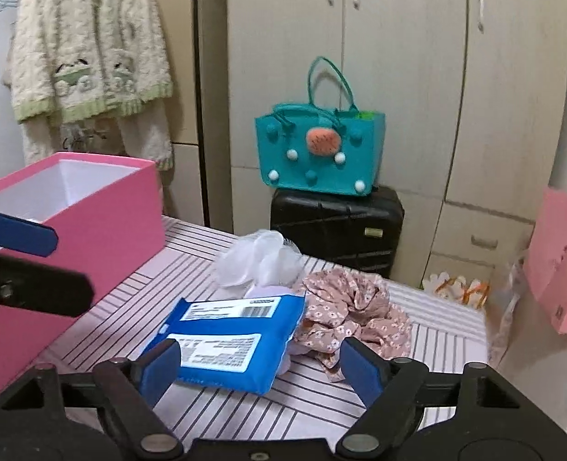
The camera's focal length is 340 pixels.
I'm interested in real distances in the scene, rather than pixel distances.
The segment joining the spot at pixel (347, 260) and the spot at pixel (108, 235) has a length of 27 inches.
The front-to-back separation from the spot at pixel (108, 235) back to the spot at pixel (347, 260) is 23 inches.
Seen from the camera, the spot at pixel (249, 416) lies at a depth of 8 inches.
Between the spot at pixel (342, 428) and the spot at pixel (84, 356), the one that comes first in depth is the spot at pixel (342, 428).
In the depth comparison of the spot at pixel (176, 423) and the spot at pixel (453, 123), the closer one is the spot at pixel (176, 423).
